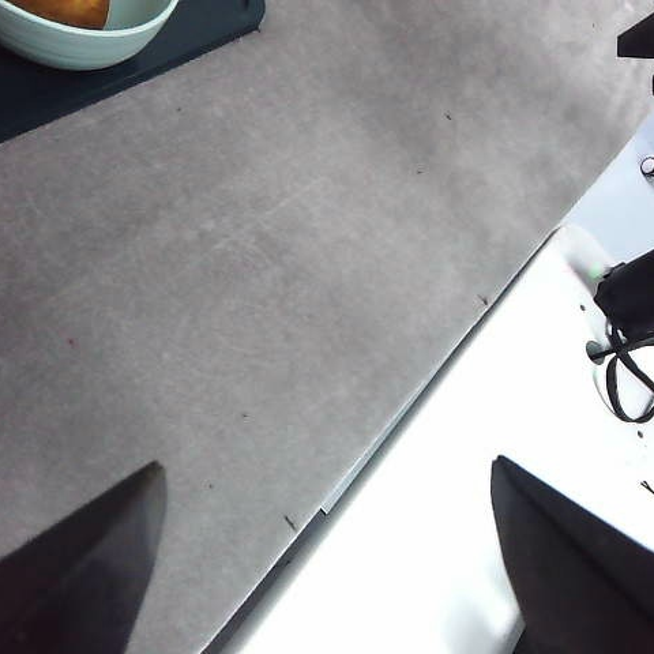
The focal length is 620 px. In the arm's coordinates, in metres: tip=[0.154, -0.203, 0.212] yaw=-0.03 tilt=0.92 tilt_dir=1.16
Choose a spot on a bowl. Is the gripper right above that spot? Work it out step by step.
Bowl: pixel (52, 44)
Where the gripper would land: (148, 574)
Gap right in the image ≈ -0.086 m
Gap up in the image ≈ 0.228 m
Image right, in the arm's axes = (cos(yaw), sin(yaw)) = (cos(-0.03), sin(-0.03)) = (1.000, -0.030)
Image up, in the arm's axes = (-sin(yaw), cos(yaw)) = (0.030, 1.000)
Move = gap right × image right + gap up × image up = -0.086 × (1.000, -0.030) + 0.228 × (0.030, 1.000) = (-0.079, 0.231) m
Target = tip + move = (0.154, -0.203) + (-0.079, 0.231) = (0.075, 0.028) m
Length of the move = √((-0.079)² + 0.231²) = 0.244 m
Lined up (within 0.02 m)? 0.244 ≥ 0.02, so no
